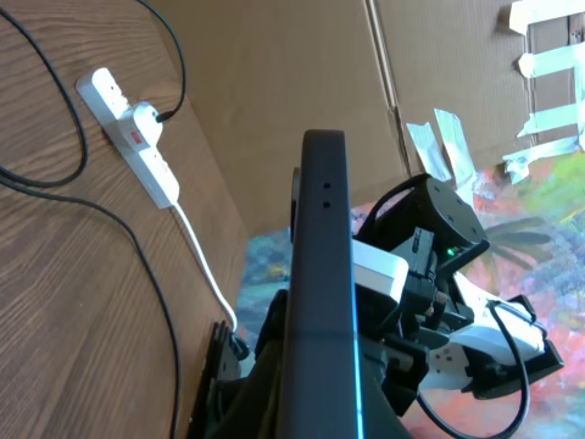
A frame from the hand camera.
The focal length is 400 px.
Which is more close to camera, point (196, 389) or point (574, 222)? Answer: point (196, 389)
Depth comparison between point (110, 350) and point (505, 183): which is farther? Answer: point (505, 183)
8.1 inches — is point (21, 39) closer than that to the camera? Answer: no
